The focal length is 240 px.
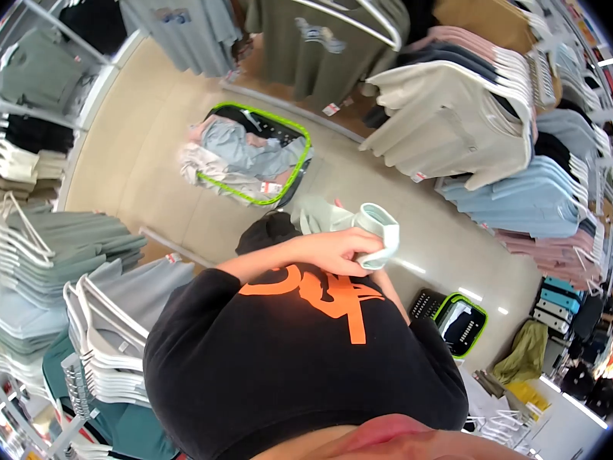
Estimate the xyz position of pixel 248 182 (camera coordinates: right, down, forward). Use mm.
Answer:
(-249, -205, 983)

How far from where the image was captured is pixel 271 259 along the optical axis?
13.12 inches

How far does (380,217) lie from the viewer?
34.1 centimetres

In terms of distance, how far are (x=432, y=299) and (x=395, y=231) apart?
1.36 metres

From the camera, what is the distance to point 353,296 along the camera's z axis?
301 millimetres

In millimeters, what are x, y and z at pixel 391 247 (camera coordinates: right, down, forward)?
(105, 21, 281)

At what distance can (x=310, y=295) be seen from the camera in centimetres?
27.8

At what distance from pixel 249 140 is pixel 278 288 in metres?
0.84

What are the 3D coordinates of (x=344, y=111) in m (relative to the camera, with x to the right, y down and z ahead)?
(0.221, -0.669, 1.212)

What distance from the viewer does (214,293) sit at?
268 millimetres

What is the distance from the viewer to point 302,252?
0.32 metres

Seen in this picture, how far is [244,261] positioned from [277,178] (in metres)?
0.78

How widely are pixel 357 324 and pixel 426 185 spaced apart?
5.139ft

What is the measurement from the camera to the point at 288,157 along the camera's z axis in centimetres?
108.2

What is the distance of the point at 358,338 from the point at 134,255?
1069mm

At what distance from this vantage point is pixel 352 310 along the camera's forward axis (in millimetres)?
272

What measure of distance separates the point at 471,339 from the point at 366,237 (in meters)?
1.69

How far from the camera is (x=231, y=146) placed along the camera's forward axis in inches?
34.47
